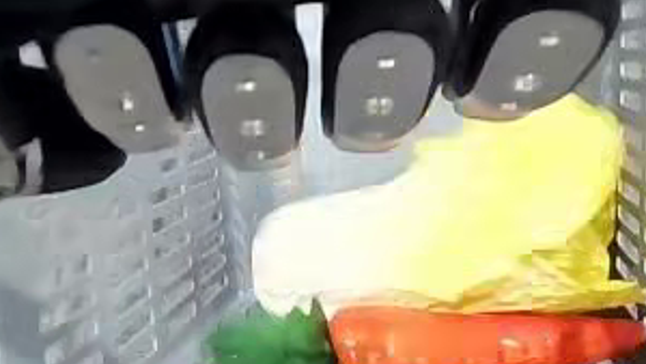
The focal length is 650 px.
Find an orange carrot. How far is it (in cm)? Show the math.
Location: (392, 350)
Edges: (334, 351), (636, 351)
Size in the image = 636 - 334 = 302 px
True size ≈ 14.2 cm
Depth = focal length · true size / size in the image = 650 · 14.2 / 302 = 30.6 cm
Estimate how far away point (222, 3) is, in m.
0.08
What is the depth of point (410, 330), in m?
0.33
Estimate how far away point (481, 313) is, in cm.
32.5
